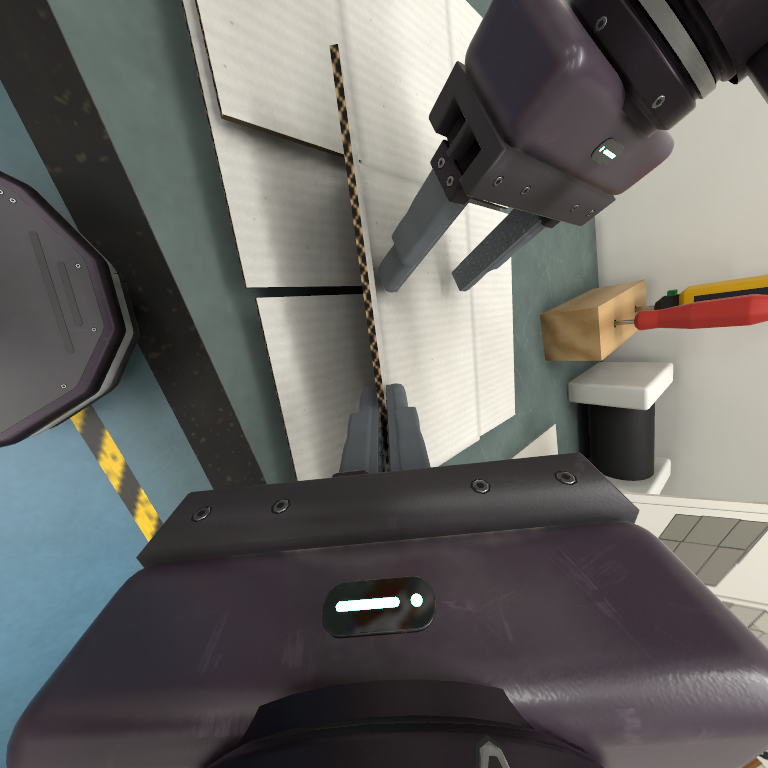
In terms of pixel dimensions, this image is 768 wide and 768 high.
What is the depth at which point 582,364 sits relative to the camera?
1.592 feet

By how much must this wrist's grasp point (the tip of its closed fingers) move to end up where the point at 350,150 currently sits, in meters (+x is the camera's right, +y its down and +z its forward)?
(-0.014, -0.104, -0.054)

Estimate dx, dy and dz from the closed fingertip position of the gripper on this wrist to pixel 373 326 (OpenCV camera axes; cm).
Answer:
(-0.5, -3.6, -3.9)

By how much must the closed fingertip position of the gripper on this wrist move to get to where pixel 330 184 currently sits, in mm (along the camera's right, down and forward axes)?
(-36, -144, 19)

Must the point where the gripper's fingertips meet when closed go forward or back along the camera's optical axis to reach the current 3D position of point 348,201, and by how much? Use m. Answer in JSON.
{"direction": "forward", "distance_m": 0.029}

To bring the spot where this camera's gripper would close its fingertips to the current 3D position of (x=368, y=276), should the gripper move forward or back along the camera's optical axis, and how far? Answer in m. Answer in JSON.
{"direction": "back", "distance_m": 0.043}

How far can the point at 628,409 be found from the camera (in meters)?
0.420

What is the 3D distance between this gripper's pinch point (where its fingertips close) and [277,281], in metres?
0.097

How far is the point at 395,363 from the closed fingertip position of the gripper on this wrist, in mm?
64

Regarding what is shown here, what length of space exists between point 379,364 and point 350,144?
0.090 meters

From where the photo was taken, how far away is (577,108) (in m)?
0.093

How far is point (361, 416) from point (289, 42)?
0.212 metres

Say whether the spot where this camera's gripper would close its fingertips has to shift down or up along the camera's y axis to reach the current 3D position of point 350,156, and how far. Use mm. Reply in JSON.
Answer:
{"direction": "up", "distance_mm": 102}

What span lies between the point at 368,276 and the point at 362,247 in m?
0.012

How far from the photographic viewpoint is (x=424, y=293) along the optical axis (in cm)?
23.6

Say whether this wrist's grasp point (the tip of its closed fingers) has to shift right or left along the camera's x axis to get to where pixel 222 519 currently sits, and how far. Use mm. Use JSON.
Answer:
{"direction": "left", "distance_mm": 40}

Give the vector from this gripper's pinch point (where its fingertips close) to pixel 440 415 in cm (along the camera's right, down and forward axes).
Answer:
(5.5, 2.1, 10.0)

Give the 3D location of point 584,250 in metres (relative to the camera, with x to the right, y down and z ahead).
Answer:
(0.337, -0.225, 0.457)

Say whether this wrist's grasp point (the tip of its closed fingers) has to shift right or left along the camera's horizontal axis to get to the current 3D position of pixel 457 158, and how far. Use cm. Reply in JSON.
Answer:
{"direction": "right", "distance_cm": 3.3}

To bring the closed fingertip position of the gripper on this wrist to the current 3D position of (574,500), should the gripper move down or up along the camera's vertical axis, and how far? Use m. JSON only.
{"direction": "down", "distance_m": 0.017}
